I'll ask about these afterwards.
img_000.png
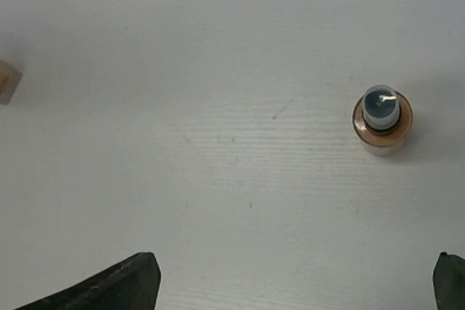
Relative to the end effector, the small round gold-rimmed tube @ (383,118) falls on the right.
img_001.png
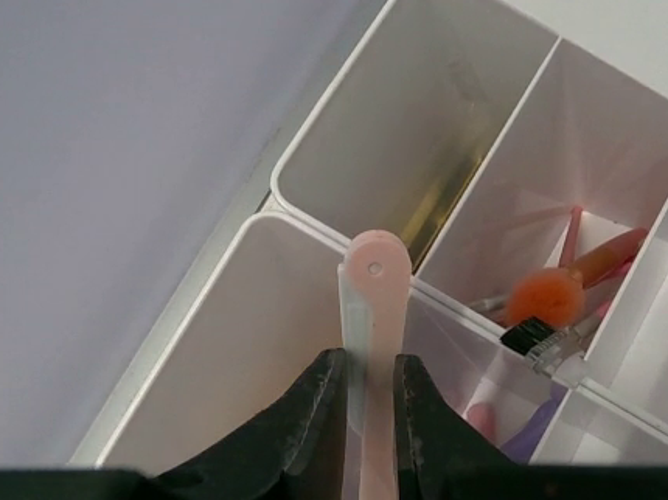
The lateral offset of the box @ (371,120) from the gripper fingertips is 0.3 cm left.
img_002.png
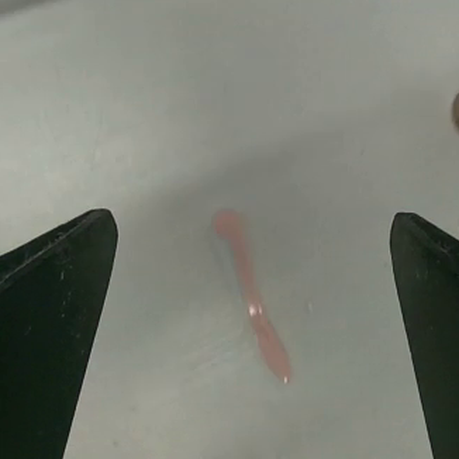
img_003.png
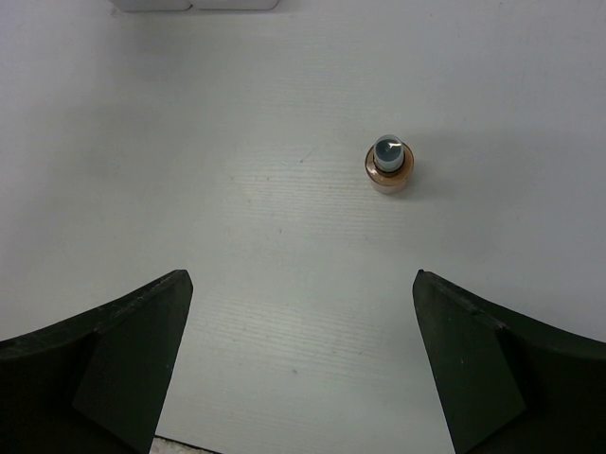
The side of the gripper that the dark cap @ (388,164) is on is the right.
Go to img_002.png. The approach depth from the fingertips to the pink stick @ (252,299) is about 6.3 cm.
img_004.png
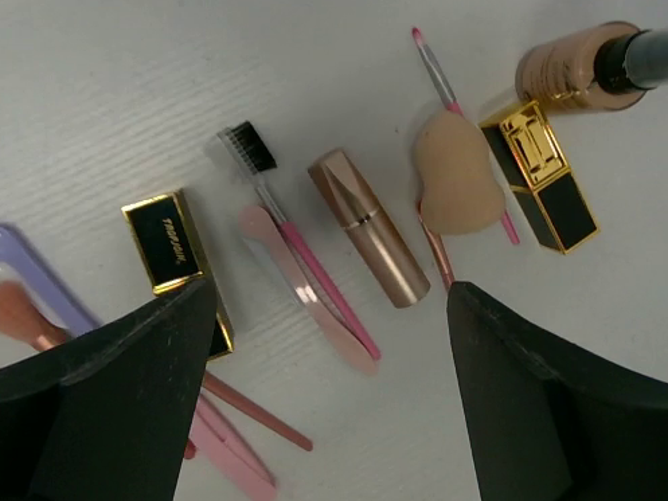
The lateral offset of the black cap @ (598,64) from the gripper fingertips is 10.4 cm right.
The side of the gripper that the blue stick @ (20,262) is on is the left.
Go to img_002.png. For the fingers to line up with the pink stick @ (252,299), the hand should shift 0.7 cm left.
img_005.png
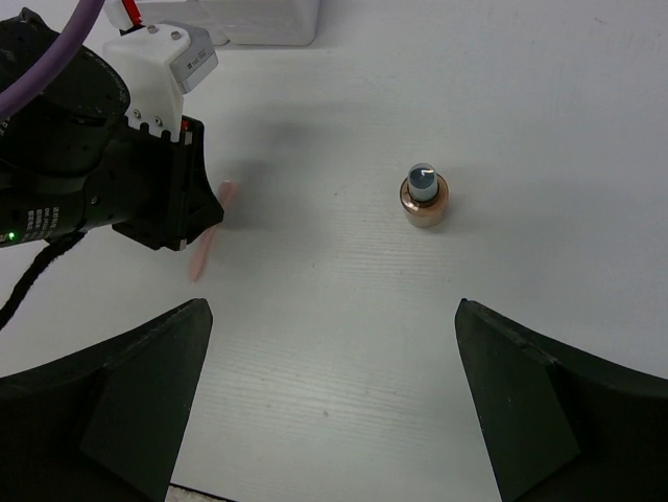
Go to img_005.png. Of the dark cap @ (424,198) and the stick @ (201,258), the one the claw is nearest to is the dark cap.
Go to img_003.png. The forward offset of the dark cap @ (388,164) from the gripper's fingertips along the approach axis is 11.0 cm.
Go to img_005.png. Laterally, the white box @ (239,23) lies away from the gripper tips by 8.7 cm left.
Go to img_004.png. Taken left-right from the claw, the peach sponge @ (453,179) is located 5.0 cm right.
